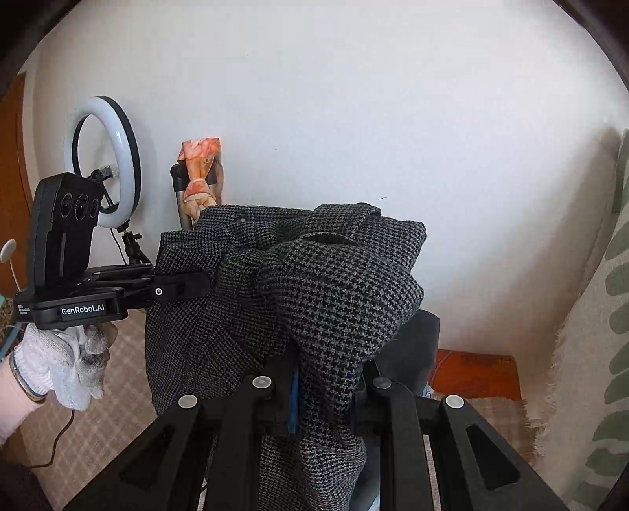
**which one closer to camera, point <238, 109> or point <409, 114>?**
point <409, 114>

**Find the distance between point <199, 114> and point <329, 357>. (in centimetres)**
30.6

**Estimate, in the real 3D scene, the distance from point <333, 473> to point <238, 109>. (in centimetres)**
32.2

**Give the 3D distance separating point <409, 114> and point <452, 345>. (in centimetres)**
32.2

